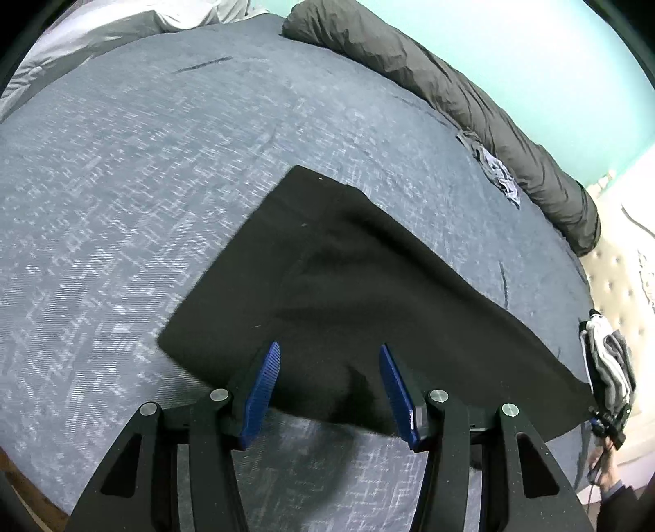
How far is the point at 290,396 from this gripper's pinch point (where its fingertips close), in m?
0.06

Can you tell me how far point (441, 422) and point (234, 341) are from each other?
0.13m

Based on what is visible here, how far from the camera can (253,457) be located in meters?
0.13

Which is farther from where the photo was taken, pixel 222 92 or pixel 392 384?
pixel 222 92

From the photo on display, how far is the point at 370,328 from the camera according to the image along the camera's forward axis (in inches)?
7.84

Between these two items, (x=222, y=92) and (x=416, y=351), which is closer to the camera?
(x=416, y=351)

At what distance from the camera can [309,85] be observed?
397mm

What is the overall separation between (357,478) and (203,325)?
15.8 centimetres

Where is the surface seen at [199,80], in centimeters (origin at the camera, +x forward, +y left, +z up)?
(26.8, 20.6, 31.6)

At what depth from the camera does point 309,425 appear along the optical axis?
0.502 ft

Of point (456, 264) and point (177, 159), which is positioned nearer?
point (177, 159)

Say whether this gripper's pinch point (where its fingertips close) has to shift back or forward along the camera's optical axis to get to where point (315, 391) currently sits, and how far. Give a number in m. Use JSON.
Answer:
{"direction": "forward", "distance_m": 0.033}

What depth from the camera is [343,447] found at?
154 mm

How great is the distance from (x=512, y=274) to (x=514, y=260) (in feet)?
0.20

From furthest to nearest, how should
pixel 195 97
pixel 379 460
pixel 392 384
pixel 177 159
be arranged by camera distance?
pixel 195 97, pixel 177 159, pixel 379 460, pixel 392 384

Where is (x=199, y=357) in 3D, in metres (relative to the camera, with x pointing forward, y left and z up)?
(0.139, 0.081, -0.050)

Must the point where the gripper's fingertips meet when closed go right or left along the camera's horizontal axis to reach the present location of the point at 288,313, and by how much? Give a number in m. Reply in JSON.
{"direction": "left", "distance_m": 0.028}

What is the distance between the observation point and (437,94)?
64.6 centimetres

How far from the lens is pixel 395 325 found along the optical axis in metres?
0.21

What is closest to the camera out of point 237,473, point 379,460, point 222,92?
point 237,473

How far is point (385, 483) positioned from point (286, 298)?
17.2 centimetres

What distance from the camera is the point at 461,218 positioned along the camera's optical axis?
0.39 m

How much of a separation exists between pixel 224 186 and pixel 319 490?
0.856ft

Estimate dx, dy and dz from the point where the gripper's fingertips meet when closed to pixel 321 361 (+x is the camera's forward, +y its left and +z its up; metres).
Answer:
(0.043, 0.005, -0.024)

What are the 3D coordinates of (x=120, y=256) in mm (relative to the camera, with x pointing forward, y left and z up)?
(138, 153, 16)

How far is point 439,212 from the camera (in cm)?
35.4

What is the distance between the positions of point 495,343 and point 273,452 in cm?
28.1
